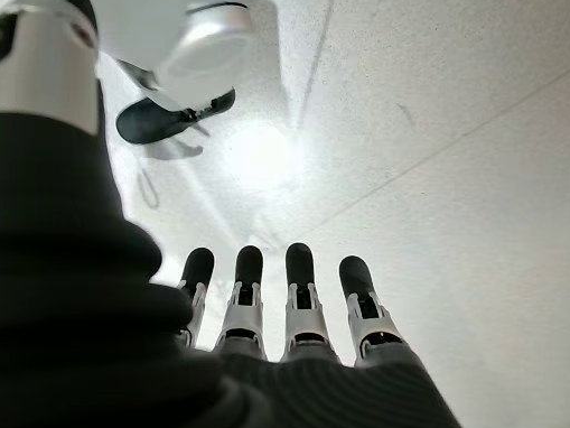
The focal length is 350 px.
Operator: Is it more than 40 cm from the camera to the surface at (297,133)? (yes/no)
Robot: yes
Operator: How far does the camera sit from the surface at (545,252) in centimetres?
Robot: 78.3 cm
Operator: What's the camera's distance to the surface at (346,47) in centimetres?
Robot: 60.5 cm
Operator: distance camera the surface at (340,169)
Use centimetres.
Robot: 64.4 cm
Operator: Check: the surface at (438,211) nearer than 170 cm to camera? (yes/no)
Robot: yes
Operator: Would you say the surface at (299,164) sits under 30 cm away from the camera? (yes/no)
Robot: no
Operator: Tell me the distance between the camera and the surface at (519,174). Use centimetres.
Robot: 73.7 cm
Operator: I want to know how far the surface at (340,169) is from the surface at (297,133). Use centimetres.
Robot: 10.5 cm
